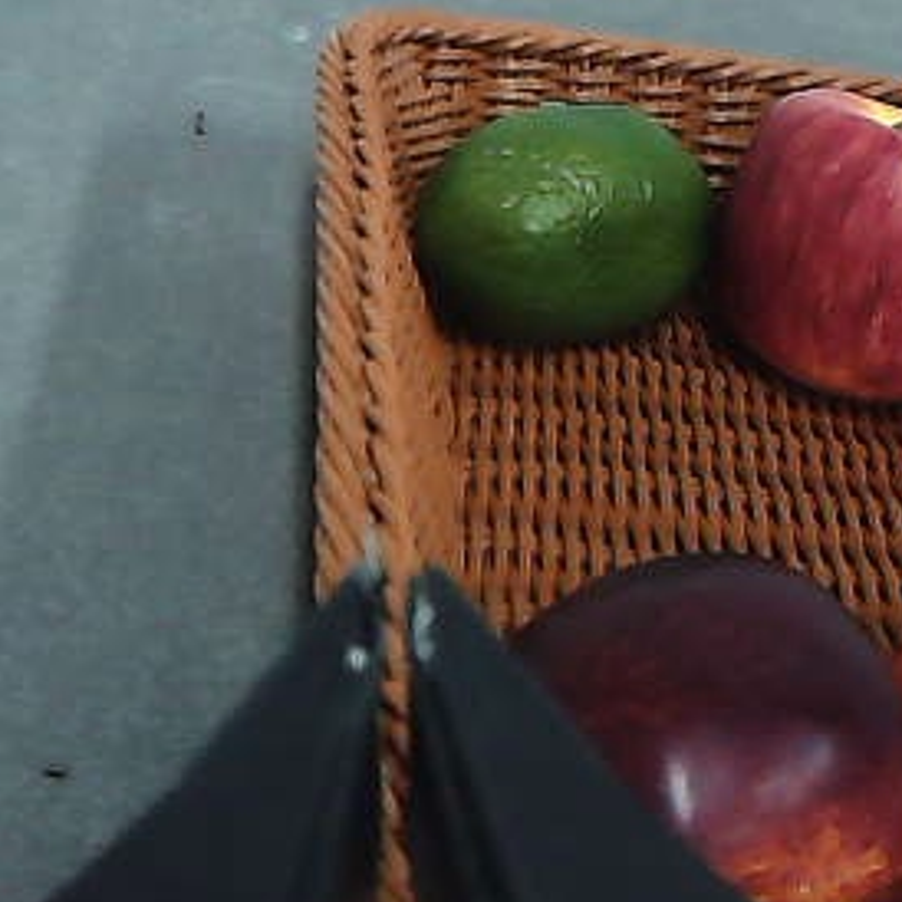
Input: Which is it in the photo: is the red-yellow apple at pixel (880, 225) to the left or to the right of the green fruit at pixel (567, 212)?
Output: Right
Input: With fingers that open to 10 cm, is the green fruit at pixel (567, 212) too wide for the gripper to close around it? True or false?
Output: False
